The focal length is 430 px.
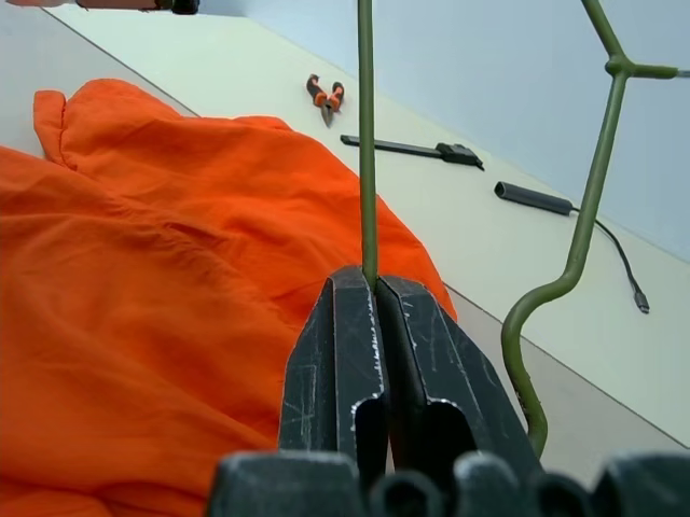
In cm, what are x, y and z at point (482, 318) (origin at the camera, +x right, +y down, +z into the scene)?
(11.5, 5.1, 34.8)

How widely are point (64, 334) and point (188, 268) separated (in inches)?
2.86

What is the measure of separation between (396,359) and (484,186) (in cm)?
53.7

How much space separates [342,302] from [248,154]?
0.306 metres

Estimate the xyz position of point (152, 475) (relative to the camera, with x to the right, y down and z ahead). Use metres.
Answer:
(-0.071, 0.082, 0.157)

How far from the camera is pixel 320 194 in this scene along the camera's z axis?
35.0 cm

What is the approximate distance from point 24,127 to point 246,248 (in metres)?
0.235

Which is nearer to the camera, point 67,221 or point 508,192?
point 67,221

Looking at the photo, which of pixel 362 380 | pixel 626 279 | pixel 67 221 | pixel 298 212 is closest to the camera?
pixel 362 380

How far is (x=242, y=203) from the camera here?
316 mm

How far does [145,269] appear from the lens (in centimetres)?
23.3

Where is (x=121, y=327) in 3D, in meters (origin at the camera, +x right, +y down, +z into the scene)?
(-0.106, 0.034, 0.202)

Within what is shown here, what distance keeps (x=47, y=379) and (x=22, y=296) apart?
0.158 ft

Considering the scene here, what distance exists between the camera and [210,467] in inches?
6.53

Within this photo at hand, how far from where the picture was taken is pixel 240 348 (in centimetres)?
21.0

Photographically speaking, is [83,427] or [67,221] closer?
[83,427]

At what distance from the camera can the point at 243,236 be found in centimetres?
28.1

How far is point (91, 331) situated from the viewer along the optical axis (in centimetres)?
19.6

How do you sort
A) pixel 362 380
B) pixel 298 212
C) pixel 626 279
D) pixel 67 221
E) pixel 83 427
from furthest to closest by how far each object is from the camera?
pixel 626 279
pixel 298 212
pixel 67 221
pixel 83 427
pixel 362 380

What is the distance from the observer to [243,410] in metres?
0.192

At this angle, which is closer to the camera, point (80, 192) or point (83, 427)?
point (83, 427)

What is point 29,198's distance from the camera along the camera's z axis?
24.4 centimetres

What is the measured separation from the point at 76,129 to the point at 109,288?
5.84 inches
